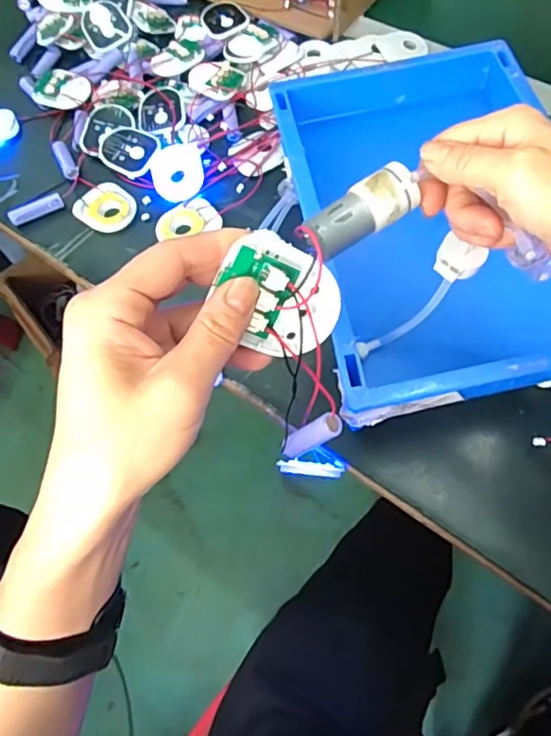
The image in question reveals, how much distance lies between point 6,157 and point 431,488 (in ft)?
1.782

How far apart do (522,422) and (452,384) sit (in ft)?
0.336

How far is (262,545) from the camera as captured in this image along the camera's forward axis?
1.169 meters

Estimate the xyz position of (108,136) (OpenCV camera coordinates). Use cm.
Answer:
(-17.0, -23.8, 57.0)

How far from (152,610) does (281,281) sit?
1.103m

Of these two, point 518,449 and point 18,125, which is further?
point 18,125

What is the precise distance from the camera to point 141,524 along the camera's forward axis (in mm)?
1249

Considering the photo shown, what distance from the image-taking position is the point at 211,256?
236mm

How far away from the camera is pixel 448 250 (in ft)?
1.054

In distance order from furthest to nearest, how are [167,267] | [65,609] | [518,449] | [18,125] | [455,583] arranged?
[455,583] → [18,125] → [518,449] → [65,609] → [167,267]

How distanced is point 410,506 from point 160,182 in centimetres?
37.6

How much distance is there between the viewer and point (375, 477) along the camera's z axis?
0.413m

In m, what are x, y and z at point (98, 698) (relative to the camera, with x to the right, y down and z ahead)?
(-0.319, 0.597, 1.117)

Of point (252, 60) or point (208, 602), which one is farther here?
point (208, 602)

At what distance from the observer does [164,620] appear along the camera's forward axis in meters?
1.171

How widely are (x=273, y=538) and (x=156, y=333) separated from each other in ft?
3.229

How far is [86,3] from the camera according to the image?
25.18 inches

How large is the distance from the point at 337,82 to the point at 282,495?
0.866 m

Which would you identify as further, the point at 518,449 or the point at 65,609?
the point at 518,449

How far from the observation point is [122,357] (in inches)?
8.40

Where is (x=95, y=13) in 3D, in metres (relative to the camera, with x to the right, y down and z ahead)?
(-0.208, -0.413, 0.636)

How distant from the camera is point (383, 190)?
0.270 m

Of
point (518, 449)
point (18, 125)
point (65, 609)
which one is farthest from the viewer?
point (18, 125)
